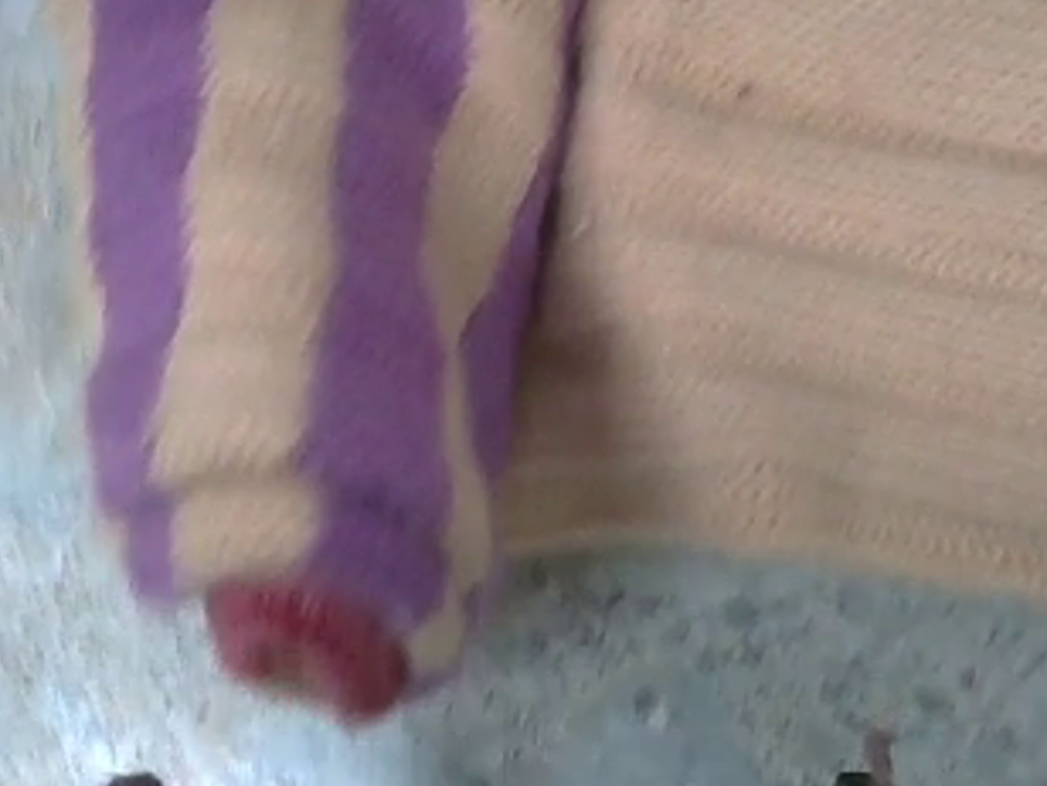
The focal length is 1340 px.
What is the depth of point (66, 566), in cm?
13.5
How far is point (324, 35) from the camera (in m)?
0.101
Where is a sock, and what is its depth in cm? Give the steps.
Location: (314, 73)
Endpoints: (71, 102), (559, 139)
Size in the image = sqrt((559 - 71)**2 + (139 - 102)**2) = 489 px
True size ~ 3.9 cm
Depth = focal length * true size / size in the image = 1340 * 3.9 / 489 = 10.7 cm
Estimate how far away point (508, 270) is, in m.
0.107
